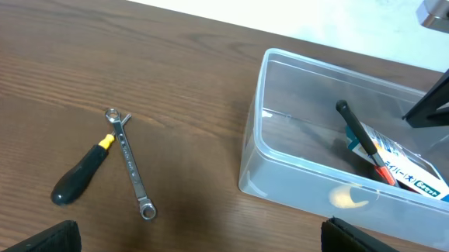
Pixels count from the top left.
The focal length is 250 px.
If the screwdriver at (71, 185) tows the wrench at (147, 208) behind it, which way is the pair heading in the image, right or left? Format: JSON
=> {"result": "left"}
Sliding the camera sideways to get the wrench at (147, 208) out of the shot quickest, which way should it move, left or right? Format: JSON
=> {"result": "right"}
